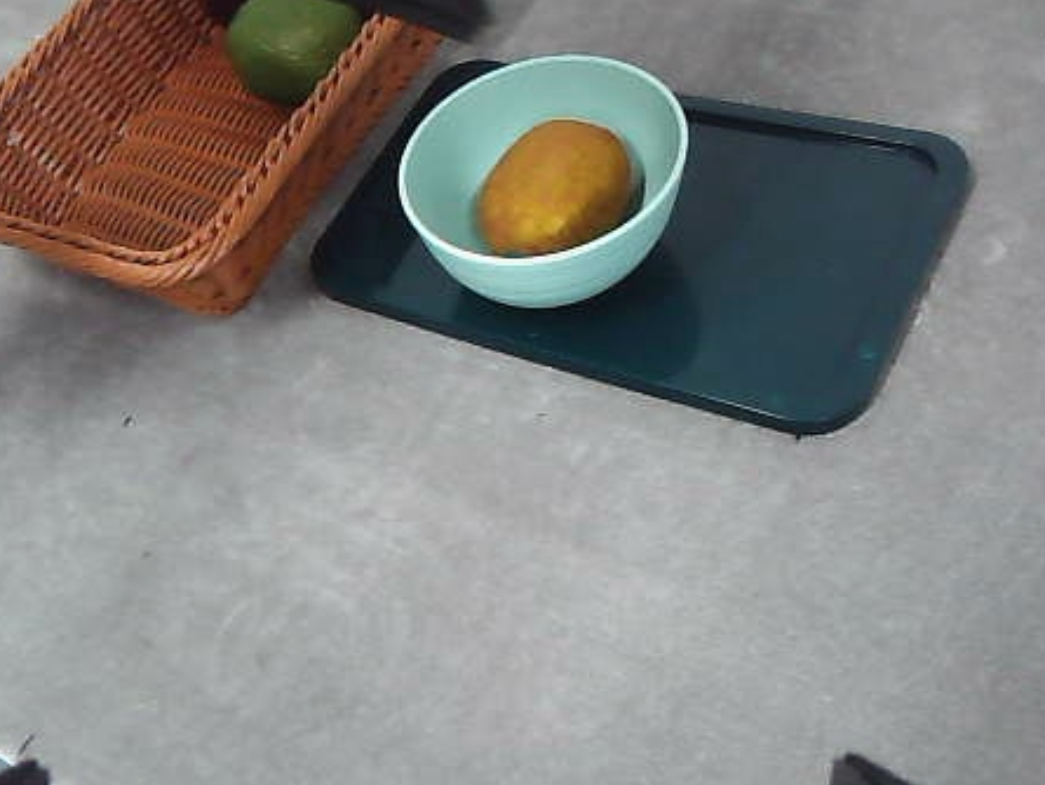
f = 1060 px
Estimate the true distance between the round mint-green ceramic bowl at (463, 135) and the fruit at (557, 189). Reply in plain English. -> Estimated: 6.0 cm.
I'm wondering whether the round mint-green ceramic bowl at (463, 135) is less wide than 5 cm. -> no
